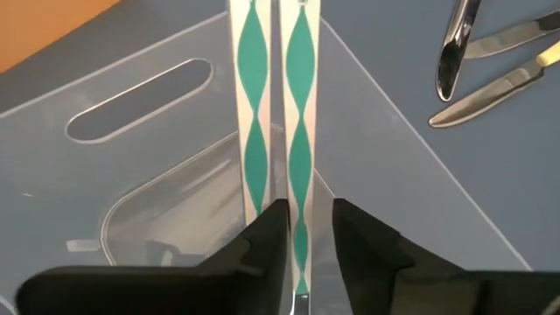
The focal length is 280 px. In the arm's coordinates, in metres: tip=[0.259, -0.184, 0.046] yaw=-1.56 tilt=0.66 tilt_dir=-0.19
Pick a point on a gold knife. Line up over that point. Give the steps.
Gold knife: at (516, 81)
Where the gripper would land: (284, 222)
Error right in the picture: about 0.173 m
Error up in the picture: about 0.104 m
Picture right, in the arm's axes = (cos(yaw), sin(yaw)) = (cos(-1.56), sin(-1.56)) = (0.011, -1.000)
Picture up, in the arm's axes = (-sin(yaw), cos(yaw)) = (1.000, 0.011)
Move = error right * picture right + error up * picture up = 0.173 * (0.011, -1.000) + 0.104 * (1.000, 0.011) = (0.106, -0.172) m
New position = tip + move = (0.259, -0.184) + (0.106, -0.172) = (0.365, -0.356) m
Length of the move = sqrt(0.106^2 + (-0.172)^2) = 0.202 m
Lined up before the move (within 0.02 m)? 0.202 >= 0.02, so no
